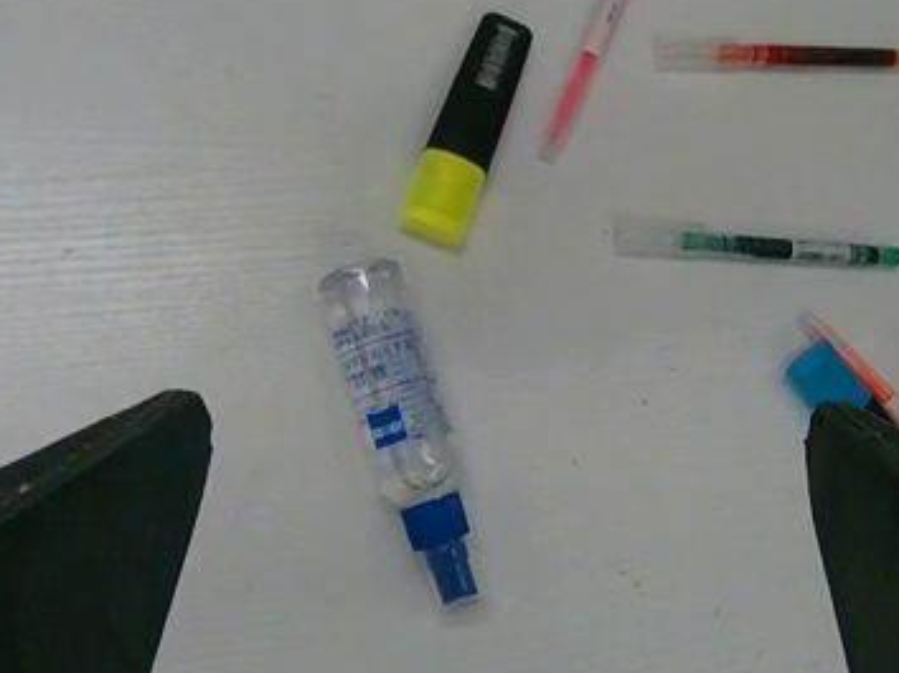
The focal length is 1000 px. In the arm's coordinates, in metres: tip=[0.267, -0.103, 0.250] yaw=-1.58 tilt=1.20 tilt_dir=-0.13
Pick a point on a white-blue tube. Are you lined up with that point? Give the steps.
White-blue tube: at (392, 420)
Going straight down, the gripper lands at: (331, 529)
Error right in the image ≈ 0.016 m
Error up in the image ≈ 0.036 m
Image right, in the arm's axes = (cos(yaw), sin(yaw)) = (cos(-1.58), sin(-1.58)) = (-0.009, -1.000)
Image up, in the arm's axes = (-sin(yaw), cos(yaw)) = (1.000, -0.009)
Move = error right × image right + error up × image up = 0.016 × (-0.009, -1.000) + 0.036 × (1.000, -0.009) = (0.036, -0.016) m
New position = tip + move = (0.267, -0.103) + (0.036, -0.016) = (0.303, -0.119) m
Length of the move = √(0.036² + (-0.016)²) = 0.039 m
Lined up (within 0.02 m)? 0.039 ≥ 0.02, so no
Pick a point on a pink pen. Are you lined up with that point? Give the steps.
Pink pen: at (600, 24)
Going straight down, the gripper lands at: (331, 529)
Error right in the image ≈ 0.103 m
Error up in the image ≈ 0.225 m
Image right, in the arm's axes = (cos(yaw), sin(yaw)) = (cos(-1.58), sin(-1.58)) = (-0.009, -1.000)
Image up, in the arm's axes = (-sin(yaw), cos(yaw)) = (1.000, -0.009)
Move = error right × image right + error up × image up = 0.103 × (-0.009, -1.000) + 0.225 × (1.000, -0.009) = (0.224, -0.105) m
New position = tip + move = (0.267, -0.103) + (0.224, -0.105) = (0.491, -0.208) m
Length of the move = √(0.224² + (-0.105)²) = 0.247 m
Lined up (within 0.02 m)? 0.247 ≥ 0.02, so no
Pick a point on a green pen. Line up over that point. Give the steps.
Green pen: at (758, 245)
Going straight down, the gripper lands at: (331, 529)
Error right in the image ≈ 0.176 m
Error up in the image ≈ 0.128 m
Image right, in the arm's axes = (cos(yaw), sin(yaw)) = (cos(-1.58), sin(-1.58)) = (-0.009, -1.000)
Image up, in the arm's axes = (-sin(yaw), cos(yaw)) = (1.000, -0.009)
Move = error right × image right + error up × image up = 0.176 × (-0.009, -1.000) + 0.128 × (1.000, -0.009) = (0.126, -0.177) m
New position = tip + move = (0.267, -0.103) + (0.126, -0.177) = (0.393, -0.280) m
Length of the move = √(0.126² + (-0.177)²) = 0.217 m
Lined up to begin with (within 0.02 m)? 0.217 ≥ 0.02, so no
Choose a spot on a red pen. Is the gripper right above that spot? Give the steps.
Red pen: at (783, 57)
Going straight down, the gripper lands at: (331, 529)
Error right in the image ≈ 0.195 m
Error up in the image ≈ 0.225 m
Image right, in the arm's axes = (cos(yaw), sin(yaw)) = (cos(-1.58), sin(-1.58)) = (-0.009, -1.000)
Image up, in the arm's axes = (-sin(yaw), cos(yaw)) = (1.000, -0.009)
Move = error right × image right + error up × image up = 0.195 × (-0.009, -1.000) + 0.225 × (1.000, -0.009) = (0.223, -0.197) m
New position = tip + move = (0.267, -0.103) + (0.223, -0.197) = (0.490, -0.300) m
Length of the move = √(0.223² + (-0.197)²) = 0.298 m
Lined up (within 0.02 m)? 0.298 ≥ 0.02, so no
